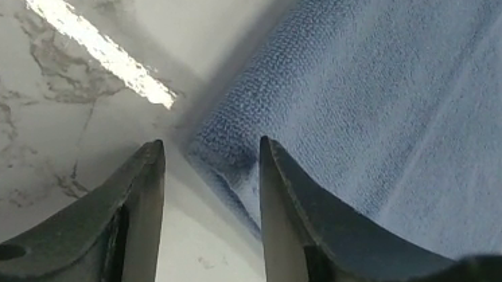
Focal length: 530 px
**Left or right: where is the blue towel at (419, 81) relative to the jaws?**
Should be right.

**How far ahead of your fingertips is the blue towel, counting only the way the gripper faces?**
64 mm.

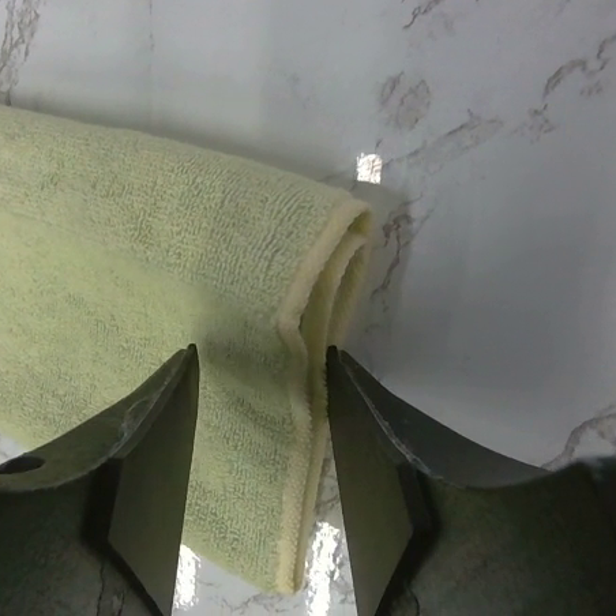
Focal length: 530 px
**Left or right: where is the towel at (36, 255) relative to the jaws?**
Should be left.

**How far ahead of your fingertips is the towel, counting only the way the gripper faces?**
45 mm.

